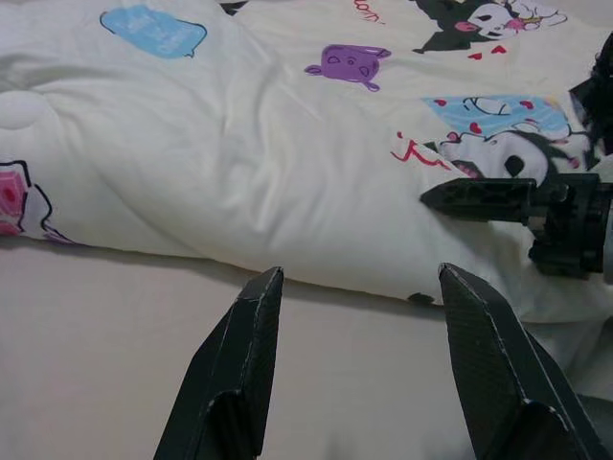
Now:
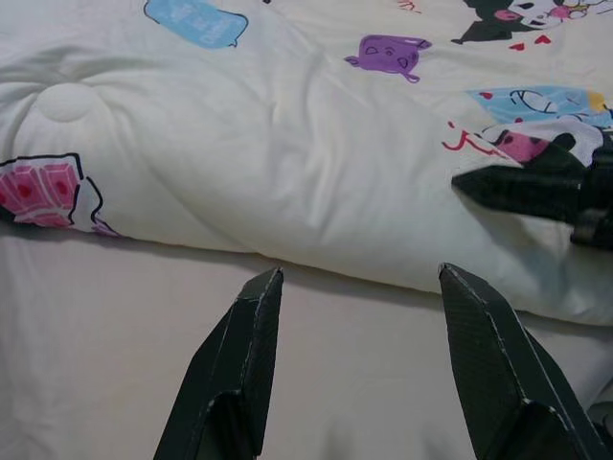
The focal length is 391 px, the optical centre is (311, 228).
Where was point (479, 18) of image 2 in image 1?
[440, 29]
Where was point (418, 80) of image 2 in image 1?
[377, 88]
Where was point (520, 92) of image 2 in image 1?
[473, 99]
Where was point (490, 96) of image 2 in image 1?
[444, 103]
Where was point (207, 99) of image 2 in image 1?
[159, 108]
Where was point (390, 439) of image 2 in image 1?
[332, 438]
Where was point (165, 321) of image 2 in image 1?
[116, 328]
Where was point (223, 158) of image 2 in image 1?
[173, 167]
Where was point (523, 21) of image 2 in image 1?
[481, 32]
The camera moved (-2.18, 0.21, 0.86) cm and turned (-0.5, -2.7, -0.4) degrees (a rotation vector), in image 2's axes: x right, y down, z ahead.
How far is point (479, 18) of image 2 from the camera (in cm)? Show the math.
In image 1: (440, 29)
Lens distortion: small
Corrected for the turn = (440, 29) rotated by (0.5, 2.7, 0.4) degrees = (463, 22)
Disparity in x = 463 − 479 = -16 px
Pixels from centre = 463 − 311 = 152 px
Depth = (focal length × move right − pixels from centre × move ahead) / disparity = (391 × (-2.18) − 152 × 0.86) / (-16) = (-852.38 − 130.72) / (-16) = -983.1 / (-16) = 61.4 cm
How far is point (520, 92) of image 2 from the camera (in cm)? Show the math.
In image 1: (473, 99)
Lens distortion: small
Corrected for the turn = (473, 99) rotated by (0.5, 2.7, 0.4) degrees = (496, 94)
Disparity in x = 496 − 520 = -24 px
Pixels from centre = 496 − 311 = 185 px
Depth = (focal length × move right − pixels from centre × move ahead) / disparity = (391 × (-2.18) − 185 × 0.86) / (-24) = (-852.38 − 159.1) / (-24) = -1011.48 / (-24) = 42.1 cm
